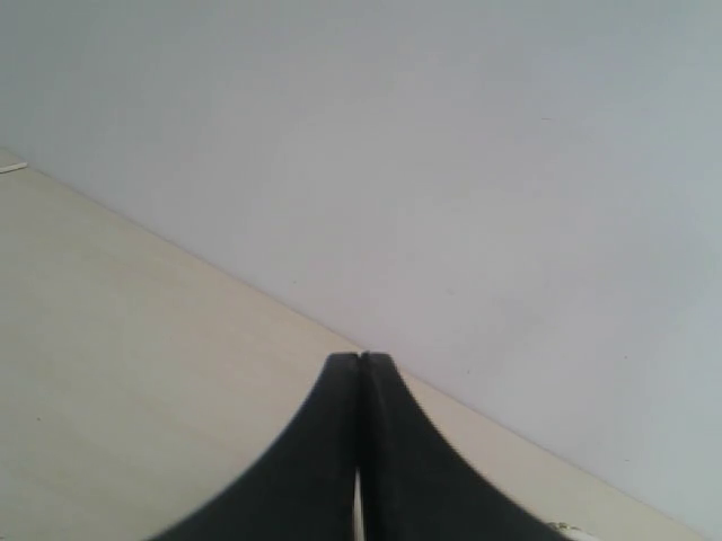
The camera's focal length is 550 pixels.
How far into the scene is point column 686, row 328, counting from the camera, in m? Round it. 0.63
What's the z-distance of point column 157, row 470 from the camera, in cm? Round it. 38
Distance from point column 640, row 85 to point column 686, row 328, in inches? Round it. 11
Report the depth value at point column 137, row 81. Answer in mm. 595
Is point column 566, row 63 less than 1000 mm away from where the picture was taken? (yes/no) yes
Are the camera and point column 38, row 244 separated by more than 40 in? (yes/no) no
